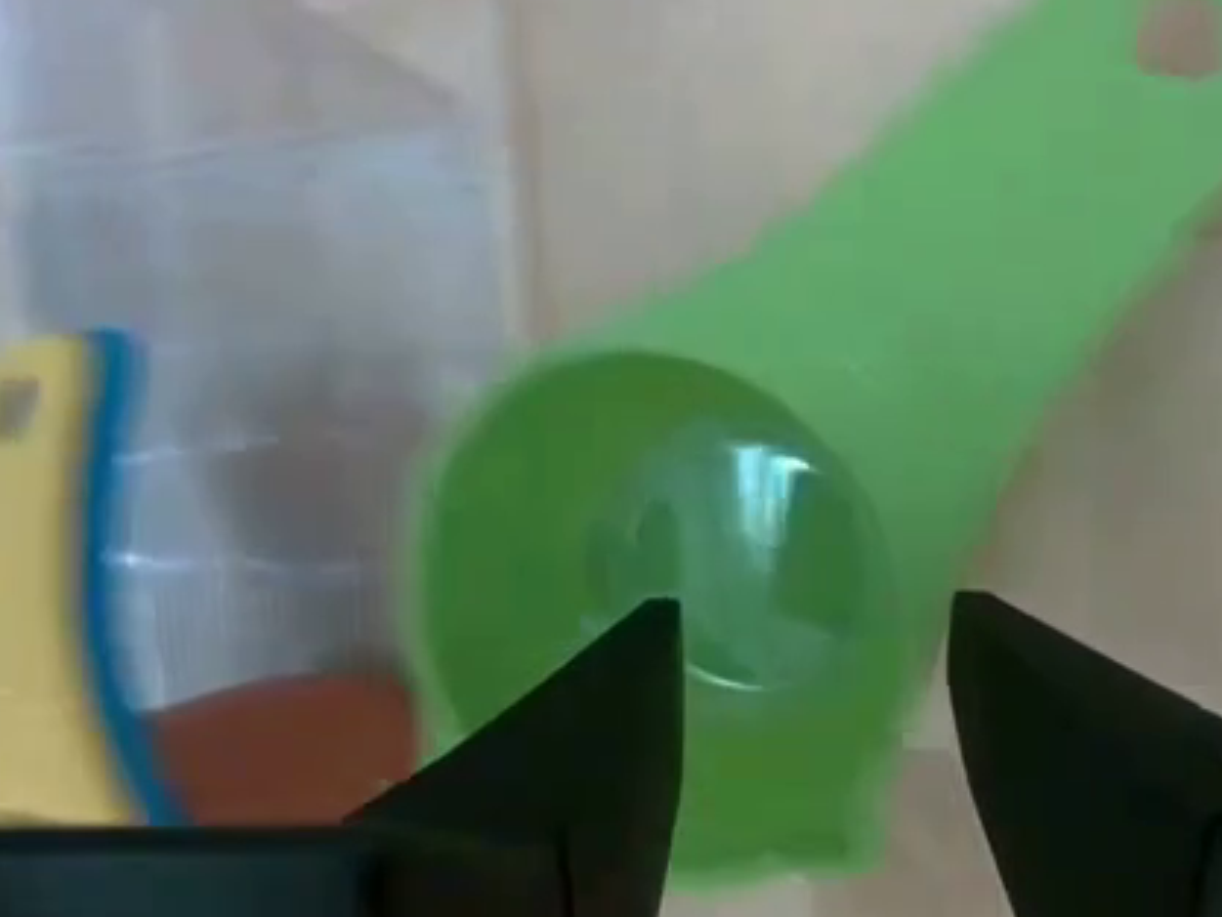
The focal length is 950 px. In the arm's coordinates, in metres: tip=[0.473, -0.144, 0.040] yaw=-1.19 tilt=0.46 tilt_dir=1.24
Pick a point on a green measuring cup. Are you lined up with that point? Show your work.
Green measuring cup: pixel (745, 458)
Going straight down, the gripper lands at: (849, 608)
Offset right in the picture ≈ -0.015 m
Offset up in the picture ≈ 0.020 m
Picture right, in the arm's axes = (cos(yaw), sin(yaw)) = (cos(-1.19), sin(-1.19)) = (0.372, -0.928)
Picture up, in the arm's axes = (-sin(yaw), cos(yaw)) = (0.928, 0.372)
Move = offset right · picture right + offset up · picture up = -0.015 · (0.372, -0.928) + 0.020 · (0.928, 0.372) = (0.013, 0.021) m
Goal = tip + move = (0.473, -0.144) + (0.013, 0.021) = (0.486, -0.123) m
Distance to move = √(0.013² + 0.021²) = 0.025 m
Lined up (within 0.02 m)? 0.025 ≥ 0.02, so no
